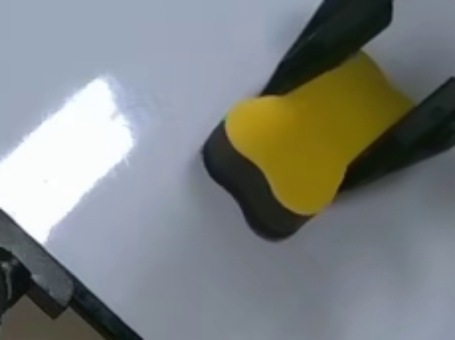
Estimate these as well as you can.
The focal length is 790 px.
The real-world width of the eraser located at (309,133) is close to 3.1 cm.
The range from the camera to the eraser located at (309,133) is 22.6 cm.
